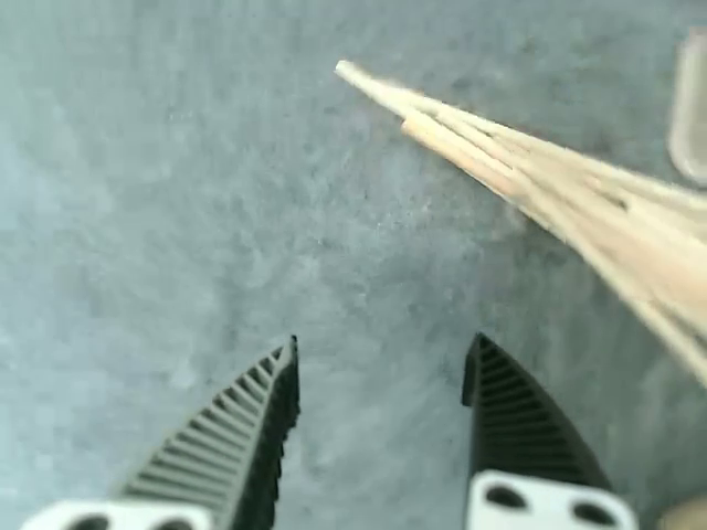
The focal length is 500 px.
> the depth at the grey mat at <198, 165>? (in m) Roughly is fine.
0.20 metres
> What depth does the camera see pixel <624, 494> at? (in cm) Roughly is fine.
18 centimetres
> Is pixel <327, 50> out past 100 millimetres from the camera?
Yes
